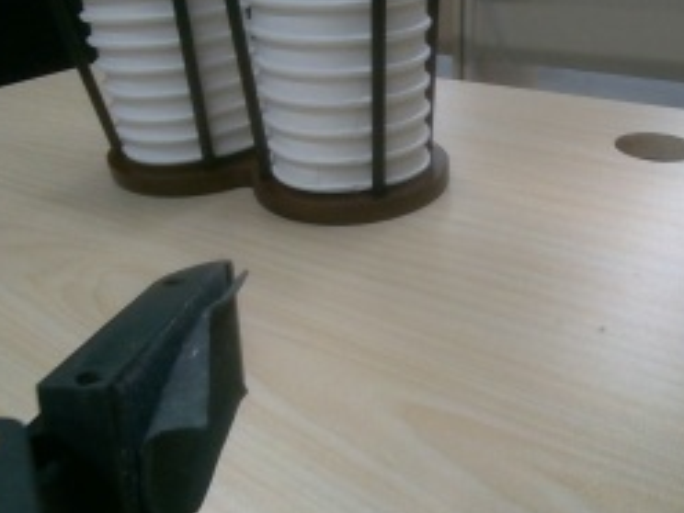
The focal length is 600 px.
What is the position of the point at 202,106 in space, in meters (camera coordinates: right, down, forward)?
(-0.070, -0.077, 0.318)

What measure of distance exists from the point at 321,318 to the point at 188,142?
15.1 centimetres

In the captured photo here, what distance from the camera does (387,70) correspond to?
0.863 feet

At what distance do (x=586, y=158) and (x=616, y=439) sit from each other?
21.3 cm

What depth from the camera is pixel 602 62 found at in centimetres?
150.8

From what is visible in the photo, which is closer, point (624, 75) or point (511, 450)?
point (511, 450)

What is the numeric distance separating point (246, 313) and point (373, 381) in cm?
6.6

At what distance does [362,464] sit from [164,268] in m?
0.143

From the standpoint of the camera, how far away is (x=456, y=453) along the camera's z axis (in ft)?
0.553

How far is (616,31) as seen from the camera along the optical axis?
1452mm

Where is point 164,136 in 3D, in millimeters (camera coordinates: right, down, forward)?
(-93, -64, 331)

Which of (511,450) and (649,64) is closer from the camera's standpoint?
(511,450)

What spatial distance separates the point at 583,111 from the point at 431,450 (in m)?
0.317

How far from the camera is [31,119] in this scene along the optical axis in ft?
1.579

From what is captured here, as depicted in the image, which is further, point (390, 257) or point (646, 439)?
point (390, 257)

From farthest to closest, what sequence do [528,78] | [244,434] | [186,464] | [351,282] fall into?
[528,78] > [351,282] > [244,434] > [186,464]

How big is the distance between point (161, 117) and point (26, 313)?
0.122m

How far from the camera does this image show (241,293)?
251mm

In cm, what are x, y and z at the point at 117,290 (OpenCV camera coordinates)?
(-9.2, 1.4, 26.2)

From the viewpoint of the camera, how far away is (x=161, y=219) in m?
0.317

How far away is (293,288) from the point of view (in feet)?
0.820

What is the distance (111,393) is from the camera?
0.066 meters

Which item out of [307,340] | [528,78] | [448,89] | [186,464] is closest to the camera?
[186,464]
